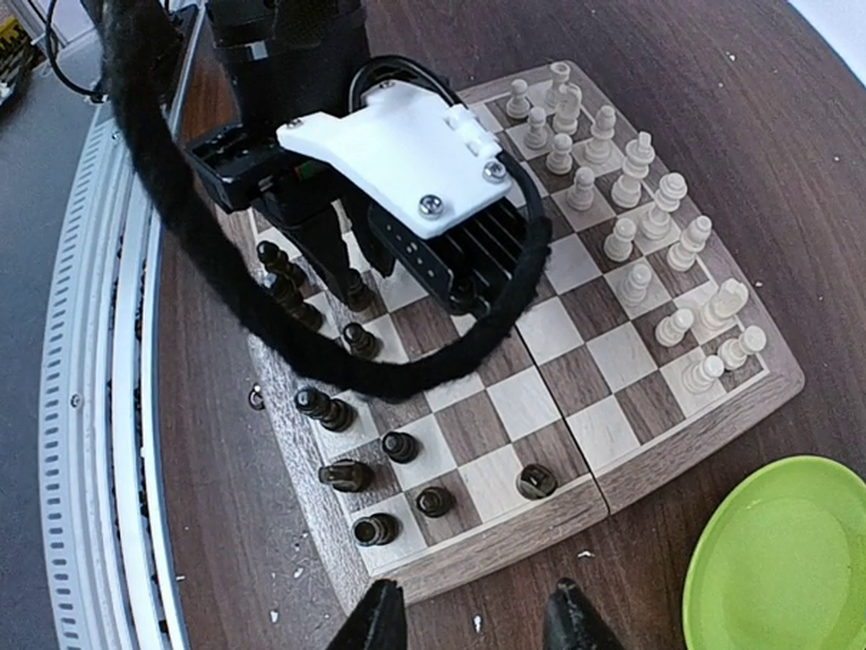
| side offset from the fingertips to the board at (580, 397) | 5.6 cm to the right |
| hand move to the green plate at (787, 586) | 18.6 cm to the right, 13.1 cm down, 7.8 cm forward |
| the dark pawn at (398, 444) forward distance from tips along the tool axis | 12.9 cm |
| the dark pawn at (398, 444) lateral offset from jaws | 3.5 cm to the left |
| forward end effector travel left to the board at (580, 397) | 14.8 cm |
